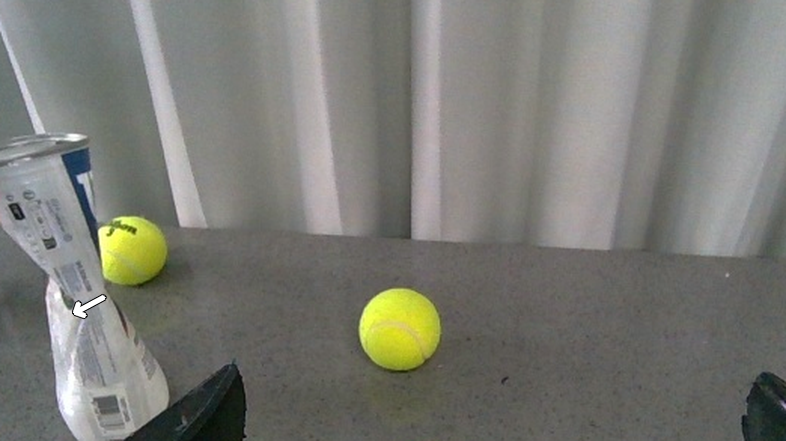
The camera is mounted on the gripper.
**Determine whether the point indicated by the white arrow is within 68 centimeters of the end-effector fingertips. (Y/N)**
Y.

